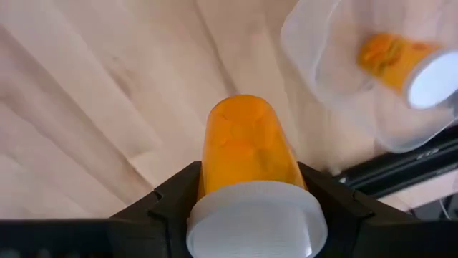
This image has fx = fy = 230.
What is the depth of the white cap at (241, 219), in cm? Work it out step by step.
Actual size ≈ 4.1 cm
Opposite edges: (189, 219), (324, 219)
Size in the image = 324 − 189 = 135 px
Depth = focal length × actual size ÷ size in the image = 230 × 4.1 ÷ 135 = 7.0 cm
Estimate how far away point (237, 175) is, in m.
0.082
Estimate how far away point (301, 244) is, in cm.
7.5
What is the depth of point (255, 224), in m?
0.072
